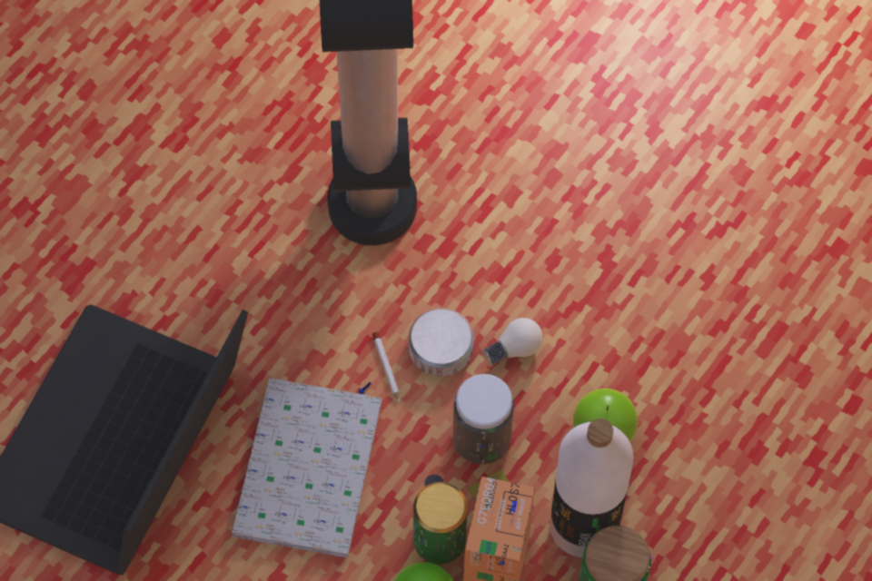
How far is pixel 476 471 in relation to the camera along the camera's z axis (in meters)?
3.18

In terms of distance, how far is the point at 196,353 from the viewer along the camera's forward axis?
323.3cm

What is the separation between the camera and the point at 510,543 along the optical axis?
295.5 cm

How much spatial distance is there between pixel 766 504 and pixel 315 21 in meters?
0.93

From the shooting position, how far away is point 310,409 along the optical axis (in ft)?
10.49

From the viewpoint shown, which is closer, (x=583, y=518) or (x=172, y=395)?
(x=583, y=518)

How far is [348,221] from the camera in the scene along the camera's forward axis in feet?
10.80

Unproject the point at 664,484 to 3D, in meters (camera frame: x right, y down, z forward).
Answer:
(0.291, 0.247, 3.170)

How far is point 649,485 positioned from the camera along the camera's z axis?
3170 millimetres

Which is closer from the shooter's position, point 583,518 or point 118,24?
point 583,518

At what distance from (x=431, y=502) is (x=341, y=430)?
20.9cm

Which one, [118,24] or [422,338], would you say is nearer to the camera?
[422,338]

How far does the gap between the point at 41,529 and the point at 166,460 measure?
0.843ft

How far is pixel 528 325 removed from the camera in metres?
3.21

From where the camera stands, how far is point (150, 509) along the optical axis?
3.04 m

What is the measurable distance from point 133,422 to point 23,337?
0.20m

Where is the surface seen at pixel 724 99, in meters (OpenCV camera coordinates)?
(0.396, -0.262, 3.416)
